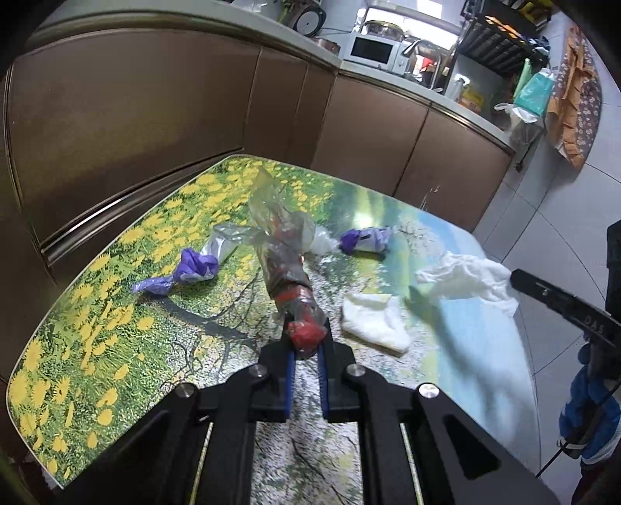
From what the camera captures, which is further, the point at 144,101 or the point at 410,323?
the point at 144,101

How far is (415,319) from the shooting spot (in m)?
0.240

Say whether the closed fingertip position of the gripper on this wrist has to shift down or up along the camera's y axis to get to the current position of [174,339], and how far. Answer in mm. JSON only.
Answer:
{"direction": "down", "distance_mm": 28}

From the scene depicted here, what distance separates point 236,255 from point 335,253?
11.9cm

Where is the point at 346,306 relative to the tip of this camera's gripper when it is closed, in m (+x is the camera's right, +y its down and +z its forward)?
(0.036, 0.006, 0.084)

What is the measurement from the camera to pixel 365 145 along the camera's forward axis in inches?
39.69

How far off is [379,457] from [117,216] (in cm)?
48.5

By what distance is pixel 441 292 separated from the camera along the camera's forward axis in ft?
0.756

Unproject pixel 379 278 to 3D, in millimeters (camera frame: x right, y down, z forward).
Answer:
(85, 21, 276)

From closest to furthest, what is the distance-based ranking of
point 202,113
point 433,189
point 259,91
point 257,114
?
1. point 202,113
2. point 259,91
3. point 257,114
4. point 433,189

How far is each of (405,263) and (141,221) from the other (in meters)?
0.363

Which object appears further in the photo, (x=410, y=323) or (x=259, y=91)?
(x=259, y=91)

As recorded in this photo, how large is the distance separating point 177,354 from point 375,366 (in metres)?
0.166

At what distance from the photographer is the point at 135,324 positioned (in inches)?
6.30

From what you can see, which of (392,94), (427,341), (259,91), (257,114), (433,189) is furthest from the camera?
(433,189)

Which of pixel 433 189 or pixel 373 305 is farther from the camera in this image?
pixel 433 189

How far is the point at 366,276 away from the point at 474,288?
0.411 feet

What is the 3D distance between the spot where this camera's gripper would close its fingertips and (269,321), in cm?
8.0

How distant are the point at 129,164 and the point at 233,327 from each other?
36.6cm

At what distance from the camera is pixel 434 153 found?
2.911 feet

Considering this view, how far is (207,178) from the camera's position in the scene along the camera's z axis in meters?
0.366

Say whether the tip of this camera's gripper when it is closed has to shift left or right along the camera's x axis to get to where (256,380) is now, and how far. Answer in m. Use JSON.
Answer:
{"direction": "left", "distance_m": 0.017}

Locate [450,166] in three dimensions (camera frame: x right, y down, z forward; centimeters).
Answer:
(65.6, -43.3, 88.6)

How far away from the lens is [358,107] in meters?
0.915

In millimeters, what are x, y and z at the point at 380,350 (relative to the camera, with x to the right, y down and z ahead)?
(67, 83, 202)

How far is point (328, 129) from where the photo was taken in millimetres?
1032

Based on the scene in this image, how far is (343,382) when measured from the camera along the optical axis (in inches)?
3.03
